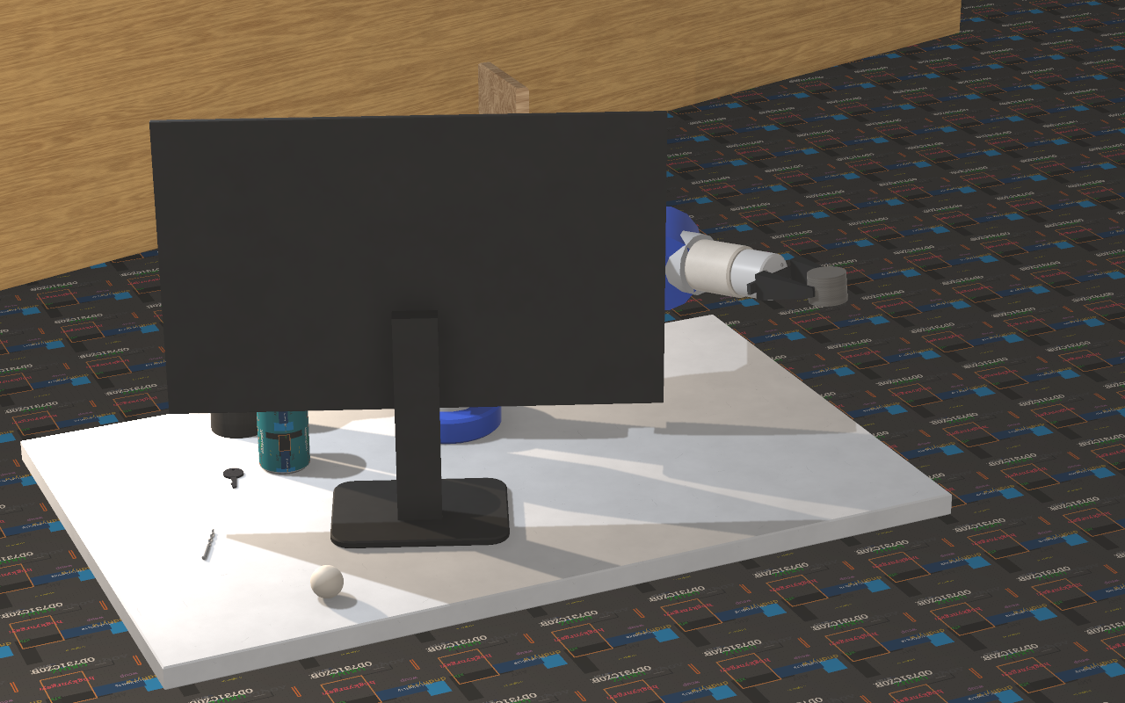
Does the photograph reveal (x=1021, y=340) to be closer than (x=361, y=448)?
No

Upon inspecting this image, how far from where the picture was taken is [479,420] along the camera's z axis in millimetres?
3488

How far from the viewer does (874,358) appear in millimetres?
6086

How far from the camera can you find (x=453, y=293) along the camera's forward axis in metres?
3.18

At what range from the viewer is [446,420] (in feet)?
11.40

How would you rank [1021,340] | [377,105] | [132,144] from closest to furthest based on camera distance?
[1021,340]
[132,144]
[377,105]

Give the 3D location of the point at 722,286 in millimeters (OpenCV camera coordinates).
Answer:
(213, -87, 3520)

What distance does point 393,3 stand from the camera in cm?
698.9

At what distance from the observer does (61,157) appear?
6.48m

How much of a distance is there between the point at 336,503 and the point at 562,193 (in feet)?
1.65

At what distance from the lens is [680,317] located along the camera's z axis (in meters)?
6.32

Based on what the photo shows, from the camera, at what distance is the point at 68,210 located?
257.58 inches

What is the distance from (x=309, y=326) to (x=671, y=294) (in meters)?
0.61

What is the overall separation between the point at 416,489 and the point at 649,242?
0.42 metres

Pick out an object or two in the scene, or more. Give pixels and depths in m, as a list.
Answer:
- cylinder (828, 286): 3.410 m
- ball (327, 582): 3.081 m

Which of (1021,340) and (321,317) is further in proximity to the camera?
(1021,340)

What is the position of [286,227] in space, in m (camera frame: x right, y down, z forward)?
(-0.327, -0.148, 3.133)

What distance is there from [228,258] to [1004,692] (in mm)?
2101
